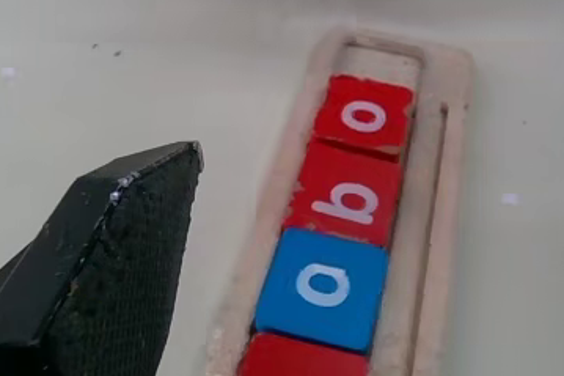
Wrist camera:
Quick one: is the blue block located at <322, 287> under 0.053 m wide?
Yes.
